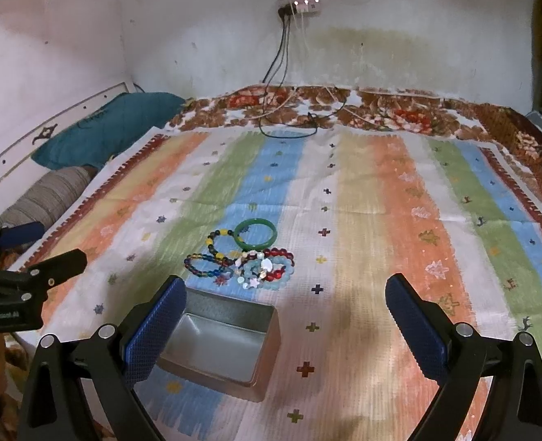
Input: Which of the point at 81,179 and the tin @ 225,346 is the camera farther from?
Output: the point at 81,179
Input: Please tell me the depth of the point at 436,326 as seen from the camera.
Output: 2.7 inches
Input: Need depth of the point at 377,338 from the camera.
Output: 10.3 inches
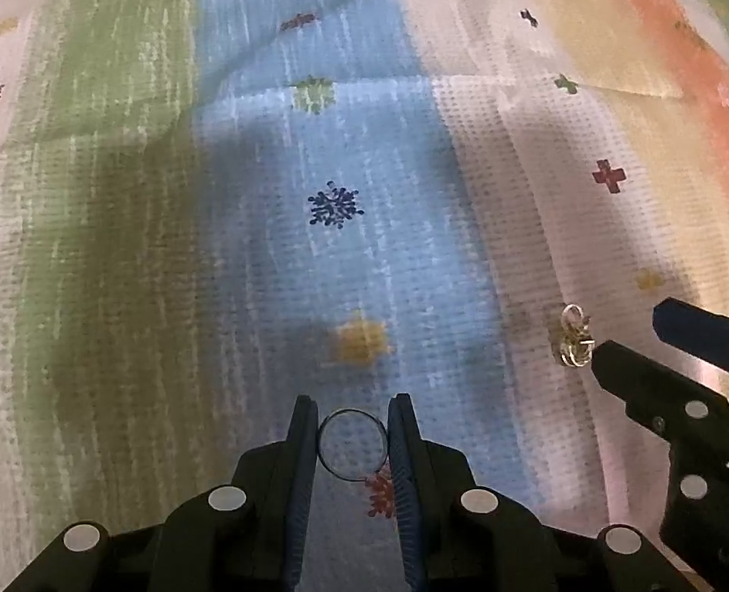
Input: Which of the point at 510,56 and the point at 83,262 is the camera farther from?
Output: the point at 510,56
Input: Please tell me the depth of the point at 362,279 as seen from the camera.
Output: 7.4 inches
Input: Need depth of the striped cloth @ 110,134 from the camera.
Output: 7.6 inches
